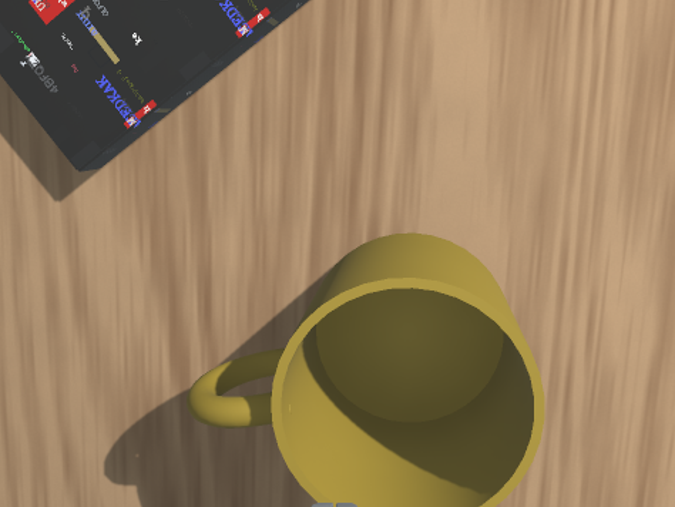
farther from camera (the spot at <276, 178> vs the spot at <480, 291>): The spot at <276, 178>
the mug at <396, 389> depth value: 29.6 cm
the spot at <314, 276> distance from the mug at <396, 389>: 5.7 cm
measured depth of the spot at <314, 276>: 29.5 cm
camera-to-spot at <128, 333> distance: 30.8 cm
